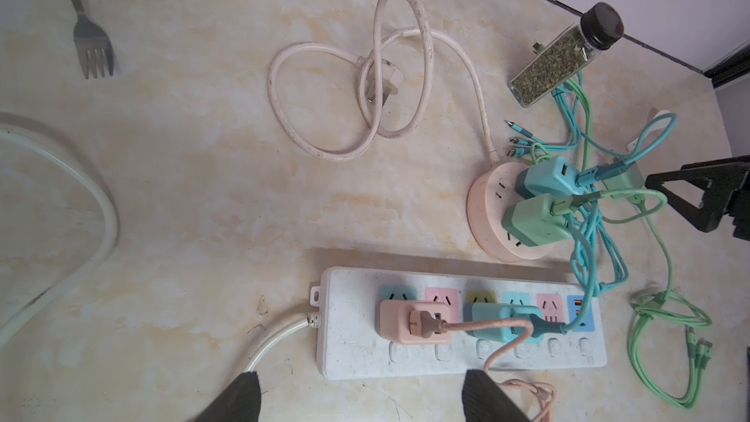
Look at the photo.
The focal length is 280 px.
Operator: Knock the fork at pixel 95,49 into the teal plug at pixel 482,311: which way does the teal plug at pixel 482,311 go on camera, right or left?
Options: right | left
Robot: right
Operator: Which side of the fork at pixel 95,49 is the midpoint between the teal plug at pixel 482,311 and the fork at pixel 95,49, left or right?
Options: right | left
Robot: right
